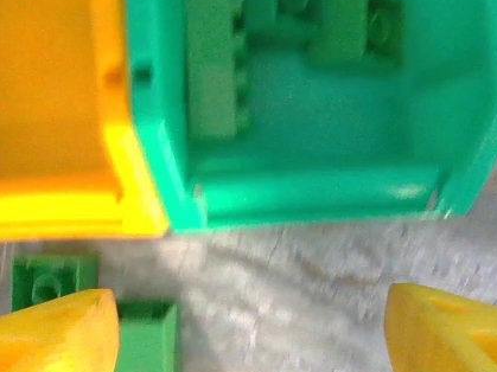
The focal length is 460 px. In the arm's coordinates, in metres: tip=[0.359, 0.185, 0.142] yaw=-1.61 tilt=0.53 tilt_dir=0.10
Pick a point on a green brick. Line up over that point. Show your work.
Green brick: at (40, 276)
Going straight down, the gripper lands at: (273, 230)
Offset right in the image ≈ -0.103 m
Offset up in the image ≈ -0.016 m
Image right, in the arm's axes = (cos(yaw), sin(yaw)) = (cos(-1.61), sin(-1.61)) = (-0.039, -0.999)
Image up, in the arm's axes = (-sin(yaw), cos(yaw)) = (0.999, -0.039)
Move = offset right × image right + offset up × image up = -0.103 × (-0.039, -0.999) + (-0.016) × (0.999, -0.039) = (-0.012, 0.104) m
Target = tip + move = (0.359, 0.185) + (-0.012, 0.104) = (0.347, 0.289) m
Length of the move = √((-0.012)² + 0.104²) = 0.105 m
Lined up before moving (within 0.02 m)? 0.105 ≥ 0.02, so no
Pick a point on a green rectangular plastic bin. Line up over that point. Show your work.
Green rectangular plastic bin: at (405, 140)
Going straight down, the gripper lands at: (273, 230)
Offset right in the image ≈ 0.062 m
Offset up in the image ≈ 0.041 m
Image right, in the arm's axes = (cos(yaw), sin(yaw)) = (cos(-1.61), sin(-1.61)) = (-0.039, -0.999)
Image up, in the arm's axes = (-sin(yaw), cos(yaw)) = (0.999, -0.039)
Move = offset right × image right + offset up × image up = 0.062 × (-0.039, -0.999) + 0.041 × (0.999, -0.039) = (0.039, -0.064) m
Target = tip + move = (0.359, 0.185) + (0.039, -0.064) = (0.398, 0.121) m
Length of the move = √(0.039² + (-0.064)²) = 0.075 m
Lined up before moving (within 0.02 m)? 0.075 ≥ 0.02, so no
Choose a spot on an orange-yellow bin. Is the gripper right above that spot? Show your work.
Orange-yellow bin: at (1, 139)
Going straight down, the gripper lands at: (273, 230)
Offset right in the image ≈ -0.131 m
Offset up in the image ≈ 0.047 m
Image right, in the arm's axes = (cos(yaw), sin(yaw)) = (cos(-1.61), sin(-1.61)) = (-0.039, -0.999)
Image up, in the arm's axes = (-sin(yaw), cos(yaw)) = (0.999, -0.039)
Move = offset right × image right + offset up × image up = -0.131 × (-0.039, -0.999) + 0.047 × (0.999, -0.039) = (0.052, 0.129) m
Target = tip + move = (0.359, 0.185) + (0.052, 0.129) = (0.411, 0.314) m
Length of the move = √(0.052² + 0.129²) = 0.139 m
Lined up (within 0.02 m)? 0.139 ≥ 0.02, so no
